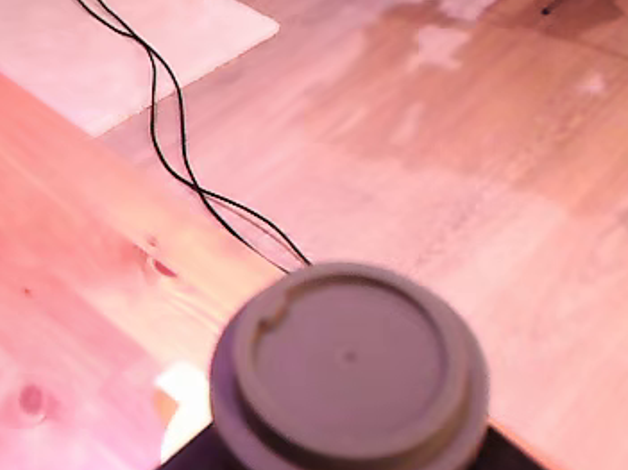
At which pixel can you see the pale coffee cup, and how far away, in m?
(349, 381), 0.098 m

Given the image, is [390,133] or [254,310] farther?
[390,133]

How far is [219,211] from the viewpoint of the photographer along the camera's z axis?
144.5 centimetres

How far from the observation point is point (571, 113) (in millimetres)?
1701

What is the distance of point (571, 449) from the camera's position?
117.7 cm

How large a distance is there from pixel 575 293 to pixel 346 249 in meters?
0.394

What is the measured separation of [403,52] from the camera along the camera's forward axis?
1.808m

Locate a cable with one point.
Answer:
[135,36]

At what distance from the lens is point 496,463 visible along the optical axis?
0.324 feet

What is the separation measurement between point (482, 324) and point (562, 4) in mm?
1039

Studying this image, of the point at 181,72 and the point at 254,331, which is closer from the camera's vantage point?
the point at 254,331

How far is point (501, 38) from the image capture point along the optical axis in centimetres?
187.6

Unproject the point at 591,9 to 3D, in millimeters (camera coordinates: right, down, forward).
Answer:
(675, -550, 1980)

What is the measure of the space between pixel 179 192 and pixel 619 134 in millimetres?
900

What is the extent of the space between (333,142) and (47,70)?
24.35 inches

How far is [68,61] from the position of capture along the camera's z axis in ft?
5.575

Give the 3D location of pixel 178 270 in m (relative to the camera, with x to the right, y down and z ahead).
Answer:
(-0.074, 0.019, 0.438)

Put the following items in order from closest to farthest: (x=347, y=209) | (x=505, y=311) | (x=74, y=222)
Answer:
(x=74, y=222) → (x=505, y=311) → (x=347, y=209)

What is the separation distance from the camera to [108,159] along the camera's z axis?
0.493 m
